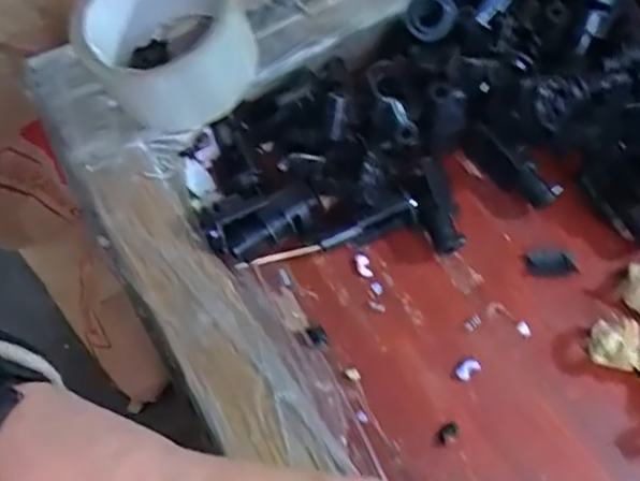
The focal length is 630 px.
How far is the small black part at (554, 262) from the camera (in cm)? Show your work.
Edge pixels: (524, 262), (575, 262)
Physical span ≈ 2.7 cm
Span in pixels = 575 - 524 = 51 px
Depth = focal length × physical span / span in pixels = 630 × 2.7 / 51 = 33.4 cm
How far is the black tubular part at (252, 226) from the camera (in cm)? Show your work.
Edge pixels: (211, 247), (312, 191)
Physical span ≈ 6.1 cm
Span in pixels = √((312 - 211)² + (247 - 191)²) = 115 px
Depth = focal length × physical span / span in pixels = 630 × 6.1 / 115 = 33.4 cm
